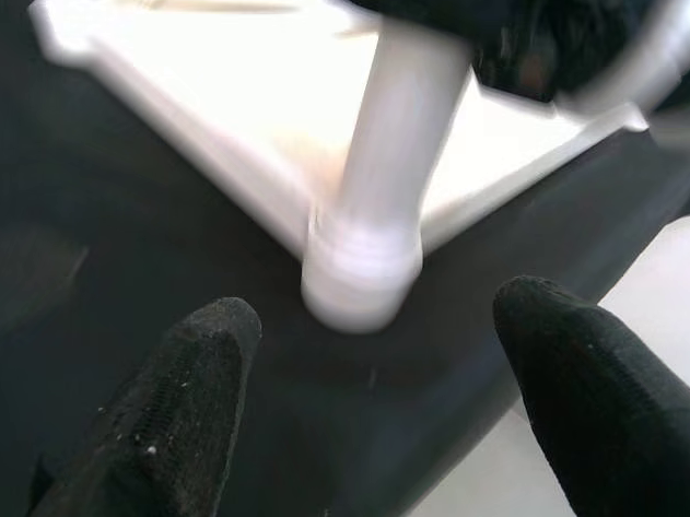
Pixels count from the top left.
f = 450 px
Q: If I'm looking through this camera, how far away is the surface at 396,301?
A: 0.192 meters.
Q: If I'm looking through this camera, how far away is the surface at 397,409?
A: 0.181 meters.
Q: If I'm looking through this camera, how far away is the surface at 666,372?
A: 0.064 meters.
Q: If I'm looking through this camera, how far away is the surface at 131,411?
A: 0.062 meters.
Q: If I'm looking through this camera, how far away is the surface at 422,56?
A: 0.117 meters.
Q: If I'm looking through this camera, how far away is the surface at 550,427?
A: 0.077 meters.
